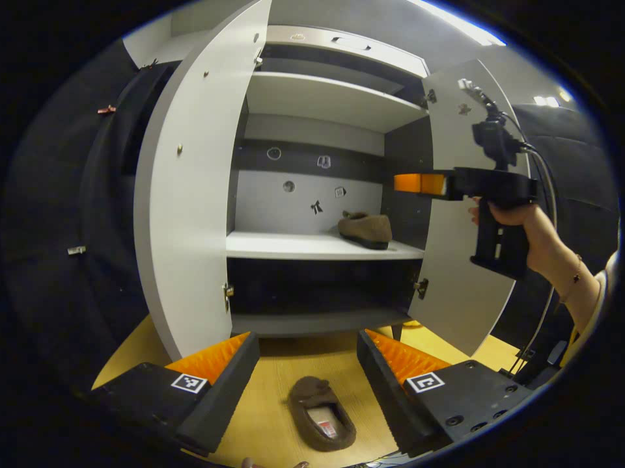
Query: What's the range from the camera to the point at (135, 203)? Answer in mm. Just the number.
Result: 102
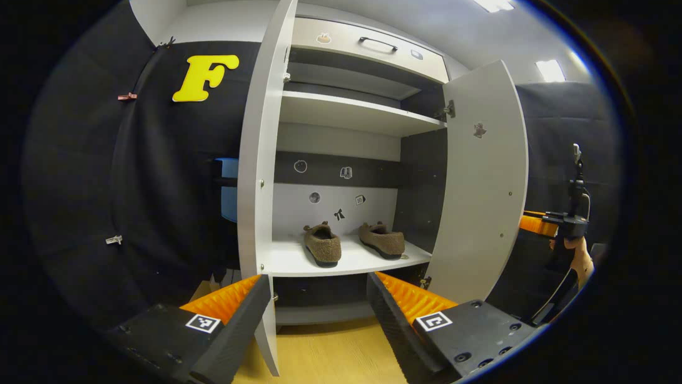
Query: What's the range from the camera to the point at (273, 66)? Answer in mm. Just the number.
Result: 143
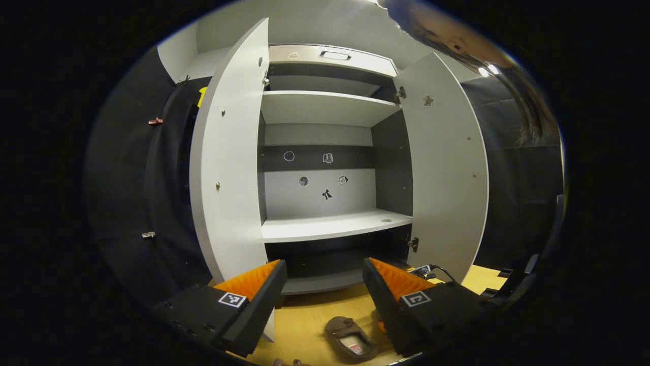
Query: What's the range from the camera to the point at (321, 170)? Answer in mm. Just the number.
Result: 677
